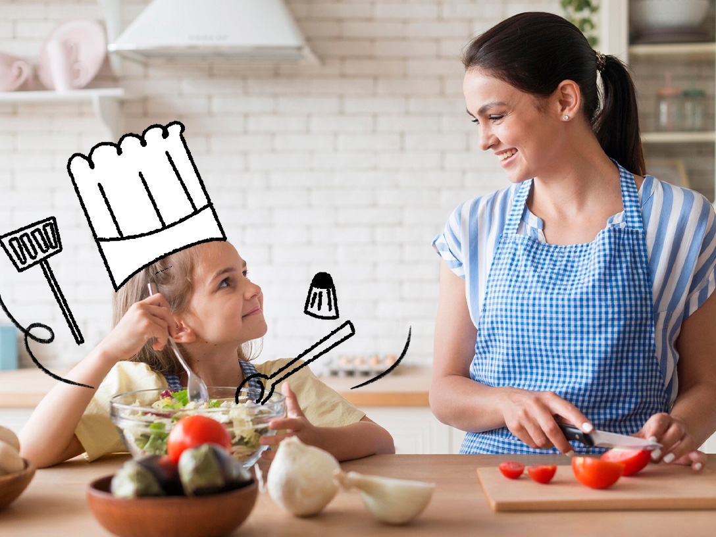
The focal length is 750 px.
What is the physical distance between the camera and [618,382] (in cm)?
142

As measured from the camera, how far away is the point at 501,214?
1.61 m

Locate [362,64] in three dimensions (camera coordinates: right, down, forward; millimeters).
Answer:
(21, -855, 3129)

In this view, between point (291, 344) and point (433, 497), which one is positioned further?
point (291, 344)

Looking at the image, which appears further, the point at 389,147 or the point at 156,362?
the point at 389,147

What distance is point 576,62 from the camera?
152 centimetres

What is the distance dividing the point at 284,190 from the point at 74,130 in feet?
3.01

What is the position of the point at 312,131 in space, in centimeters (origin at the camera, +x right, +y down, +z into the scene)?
(-19, -58, 315)

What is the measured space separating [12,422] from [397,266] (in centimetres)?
158

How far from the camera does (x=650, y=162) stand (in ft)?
9.32

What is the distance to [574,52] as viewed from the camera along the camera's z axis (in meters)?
1.51

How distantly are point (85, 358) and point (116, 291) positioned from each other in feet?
0.63

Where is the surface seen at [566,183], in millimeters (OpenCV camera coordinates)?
(435, -176, 1554)

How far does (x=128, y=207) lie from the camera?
1.25m

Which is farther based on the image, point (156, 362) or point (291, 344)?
point (291, 344)

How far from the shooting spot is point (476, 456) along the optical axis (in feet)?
4.13

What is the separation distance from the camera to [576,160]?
1545mm

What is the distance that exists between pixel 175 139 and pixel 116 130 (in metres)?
1.93

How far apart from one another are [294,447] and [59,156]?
104 inches

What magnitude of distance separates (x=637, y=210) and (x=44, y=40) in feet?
8.52

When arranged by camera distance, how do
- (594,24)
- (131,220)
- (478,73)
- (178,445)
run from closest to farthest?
1. (178,445)
2. (131,220)
3. (478,73)
4. (594,24)

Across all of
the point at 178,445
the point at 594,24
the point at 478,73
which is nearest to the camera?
the point at 178,445

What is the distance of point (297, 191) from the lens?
3.16 metres
